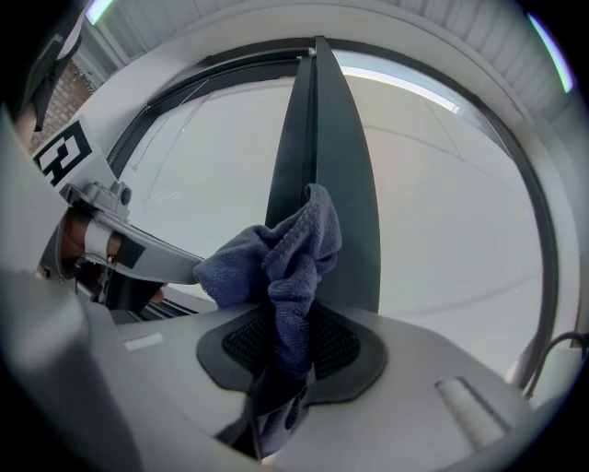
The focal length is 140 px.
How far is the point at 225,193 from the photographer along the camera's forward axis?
24.0 centimetres

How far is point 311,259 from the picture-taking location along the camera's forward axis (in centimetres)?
9.4

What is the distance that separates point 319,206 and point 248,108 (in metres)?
0.443

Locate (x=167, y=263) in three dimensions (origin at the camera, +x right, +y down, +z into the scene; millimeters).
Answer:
(-94, 23, 80)

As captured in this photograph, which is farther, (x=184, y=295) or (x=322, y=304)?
(x=184, y=295)

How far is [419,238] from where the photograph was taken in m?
0.200

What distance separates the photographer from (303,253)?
0.094 meters

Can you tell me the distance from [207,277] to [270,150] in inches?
10.24

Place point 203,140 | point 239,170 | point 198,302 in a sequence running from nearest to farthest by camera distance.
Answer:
point 198,302
point 239,170
point 203,140

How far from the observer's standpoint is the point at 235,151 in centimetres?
26.7

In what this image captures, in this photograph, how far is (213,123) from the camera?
0.313 meters

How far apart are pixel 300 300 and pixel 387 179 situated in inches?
10.65

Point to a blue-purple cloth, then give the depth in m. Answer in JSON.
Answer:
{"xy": [281, 277], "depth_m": 0.091}

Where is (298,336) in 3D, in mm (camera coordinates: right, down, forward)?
(2, 71, 82)

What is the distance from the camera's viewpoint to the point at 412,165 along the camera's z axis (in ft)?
0.766

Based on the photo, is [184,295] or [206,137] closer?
[184,295]

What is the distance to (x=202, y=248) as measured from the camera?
21.5 centimetres

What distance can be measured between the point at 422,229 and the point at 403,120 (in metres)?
0.331
